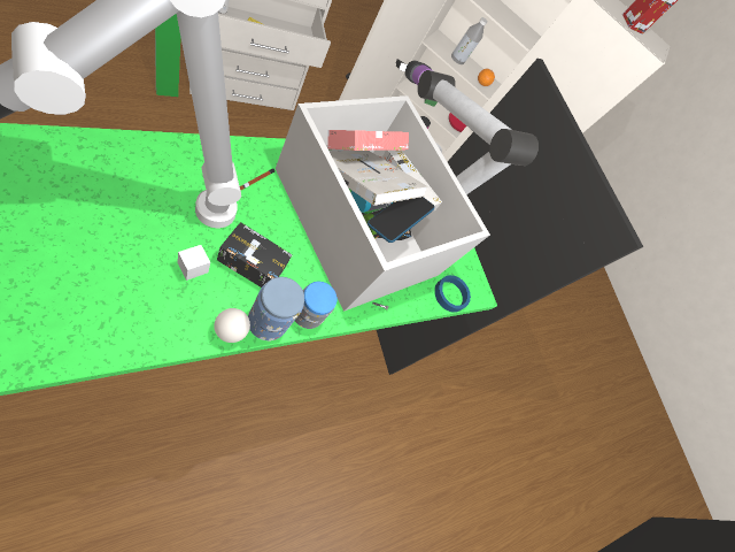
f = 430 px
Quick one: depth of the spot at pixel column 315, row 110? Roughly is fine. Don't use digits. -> Ninety-two centimetres
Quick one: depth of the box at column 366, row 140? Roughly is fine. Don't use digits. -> Ninety-one centimetres
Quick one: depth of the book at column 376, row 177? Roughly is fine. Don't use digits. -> Ninety-two centimetres
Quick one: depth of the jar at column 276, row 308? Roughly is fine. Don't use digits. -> Seventy-seven centimetres
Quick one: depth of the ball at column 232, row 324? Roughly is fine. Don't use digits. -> Eighty-one centimetres
